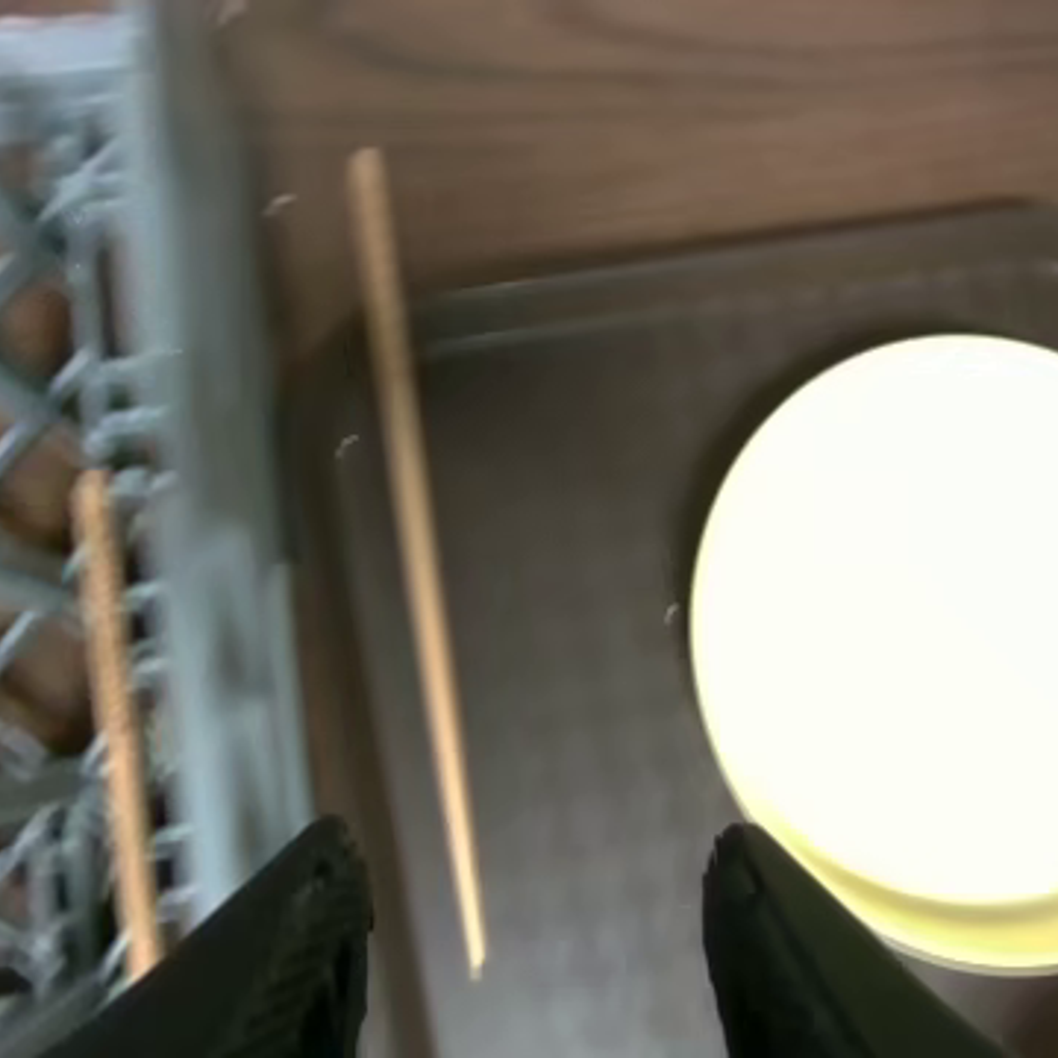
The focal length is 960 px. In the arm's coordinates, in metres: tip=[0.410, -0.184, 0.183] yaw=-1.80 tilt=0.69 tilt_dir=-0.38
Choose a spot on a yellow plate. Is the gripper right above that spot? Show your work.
Yellow plate: at (985, 633)
Going straight down, the gripper lands at: (456, 787)
Gap right in the image: about 0.164 m
Gap up in the image: about 0.046 m
Image right, in the arm's axes = (cos(yaw), sin(yaw)) = (cos(-1.80), sin(-1.80)) = (-0.227, -0.974)
Image up, in the arm's axes = (-sin(yaw), cos(yaw)) = (0.974, -0.227)
Move = gap right * image right + gap up * image up = 0.164 * (-0.227, -0.974) + 0.046 * (0.974, -0.227) = (0.008, -0.170) m
Goal = tip + move = (0.410, -0.184) + (0.008, -0.170) = (0.418, -0.354) m
Distance to move = sqrt(0.008^2 + (-0.170)^2) = 0.170 m
Lined up (within 0.02 m)? 0.170 >= 0.02, so no
